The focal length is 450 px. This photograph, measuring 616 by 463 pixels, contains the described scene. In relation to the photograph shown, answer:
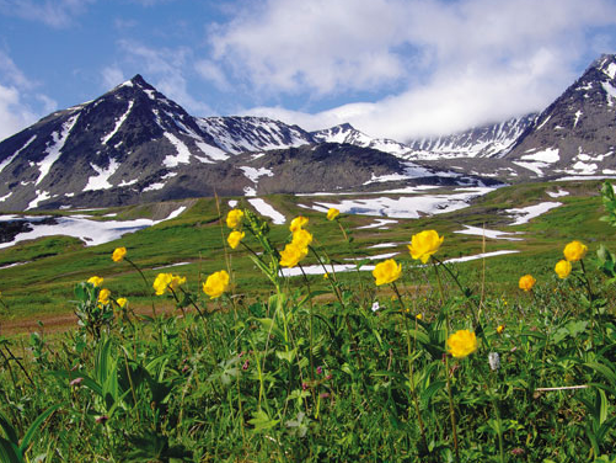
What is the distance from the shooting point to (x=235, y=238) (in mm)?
2763

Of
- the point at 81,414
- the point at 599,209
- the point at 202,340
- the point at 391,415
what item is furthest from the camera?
the point at 599,209

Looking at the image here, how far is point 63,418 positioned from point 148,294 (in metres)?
24.3

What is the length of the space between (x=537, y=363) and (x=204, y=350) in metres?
2.44

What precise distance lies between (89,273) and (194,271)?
15326mm

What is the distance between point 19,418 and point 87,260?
6460cm

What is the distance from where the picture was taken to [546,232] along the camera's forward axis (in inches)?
2177

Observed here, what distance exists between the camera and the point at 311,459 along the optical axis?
6.85ft

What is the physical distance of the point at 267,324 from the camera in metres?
2.76

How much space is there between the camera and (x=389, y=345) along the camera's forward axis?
2.94 meters

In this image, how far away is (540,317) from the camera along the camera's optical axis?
398 cm

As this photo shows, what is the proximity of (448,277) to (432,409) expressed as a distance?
38.9ft

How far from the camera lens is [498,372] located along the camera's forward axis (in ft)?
9.59

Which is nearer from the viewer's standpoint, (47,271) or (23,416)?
(23,416)

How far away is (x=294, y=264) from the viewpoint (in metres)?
2.57

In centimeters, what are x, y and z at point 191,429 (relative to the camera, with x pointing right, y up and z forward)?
(-71, -121, 272)

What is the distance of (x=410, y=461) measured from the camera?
225cm

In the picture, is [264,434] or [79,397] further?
[79,397]

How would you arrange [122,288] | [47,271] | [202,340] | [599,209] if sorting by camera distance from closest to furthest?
[202,340]
[122,288]
[47,271]
[599,209]

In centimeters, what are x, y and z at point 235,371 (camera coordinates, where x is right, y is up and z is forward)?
(-40, -77, 245)

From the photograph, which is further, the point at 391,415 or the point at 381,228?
the point at 381,228

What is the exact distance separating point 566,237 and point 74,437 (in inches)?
2139

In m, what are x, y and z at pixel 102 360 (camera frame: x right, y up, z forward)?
(-1.08, -0.68, 2.38)
